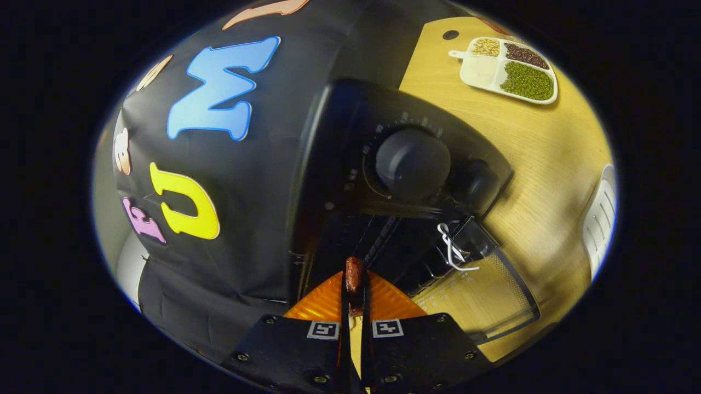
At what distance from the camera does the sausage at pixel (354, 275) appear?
Its depth is about 4.3 inches.
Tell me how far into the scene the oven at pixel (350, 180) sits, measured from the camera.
That's 3.4 inches.
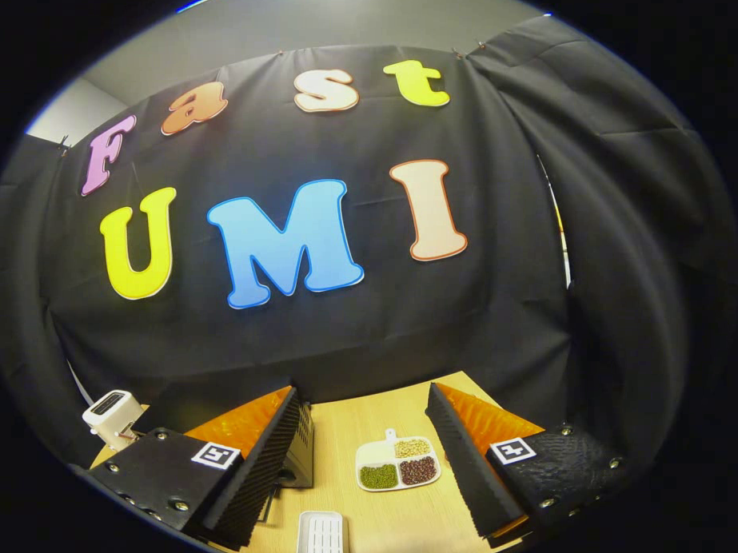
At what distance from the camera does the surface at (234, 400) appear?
Its depth is about 22.7 inches.
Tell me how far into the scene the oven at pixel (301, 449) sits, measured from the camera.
That's 13.7 inches.
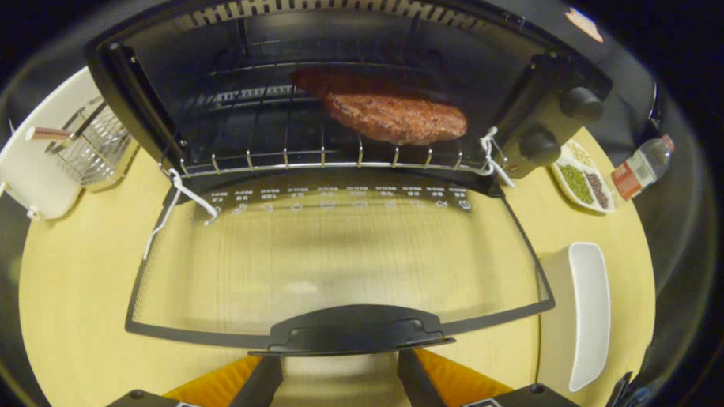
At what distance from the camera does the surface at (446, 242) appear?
Its depth is about 7.5 inches.
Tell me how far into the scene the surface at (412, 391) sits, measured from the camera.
That's 3.8 inches.
